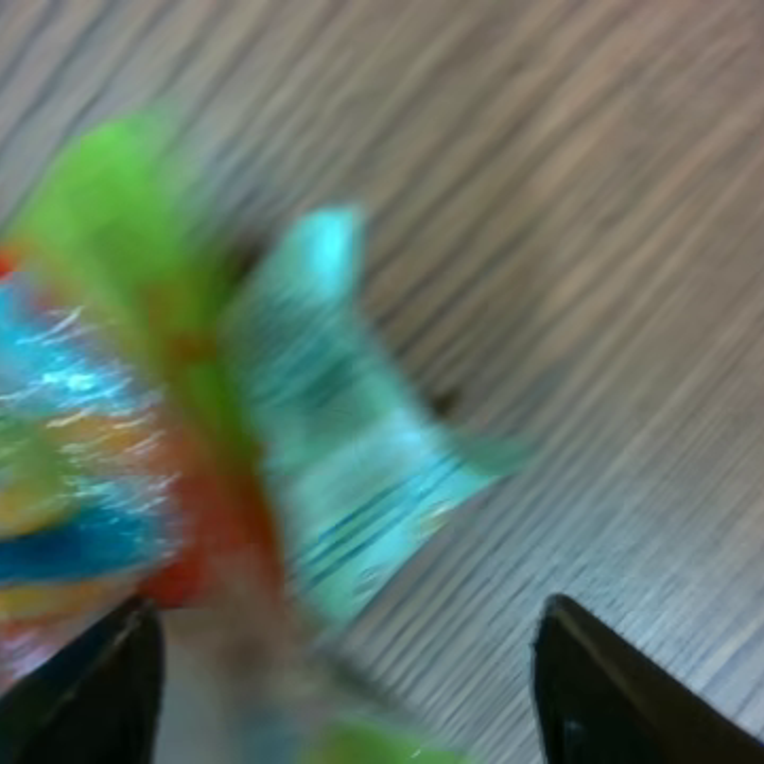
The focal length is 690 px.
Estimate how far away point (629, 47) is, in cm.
17.1
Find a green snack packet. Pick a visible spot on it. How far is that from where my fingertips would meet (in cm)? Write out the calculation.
Where the fingertips would meet: pixel (344, 631), depth: about 9.5 cm
Green snack packet: pixel (368, 474), depth: about 17.3 cm
Forward = object depth - fingertip depth = 17.3 - 9.5 = 7.8 cm
Right of the fingertips: about 0.6 cm
Down from the fingertips: about -1.1 cm
Straight-line distance = sqrt(forward^2 + right^2 + down^2) = sqrt(7.8^2 + 0.6^2 + (-1.1)^2) = 7.9 cm
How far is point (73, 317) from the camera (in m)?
0.163
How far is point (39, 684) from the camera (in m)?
0.067
